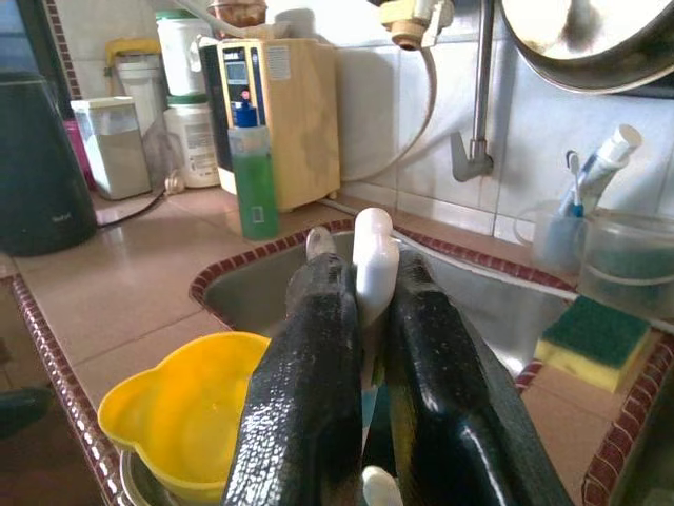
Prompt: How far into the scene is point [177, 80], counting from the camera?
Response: 884 millimetres

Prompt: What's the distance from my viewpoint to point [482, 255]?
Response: 606 millimetres

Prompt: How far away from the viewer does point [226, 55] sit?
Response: 705 millimetres

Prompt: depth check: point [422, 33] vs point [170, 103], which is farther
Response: point [170, 103]

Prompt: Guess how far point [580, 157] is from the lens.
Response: 532 millimetres

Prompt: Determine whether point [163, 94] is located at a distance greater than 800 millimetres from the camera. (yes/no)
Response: yes

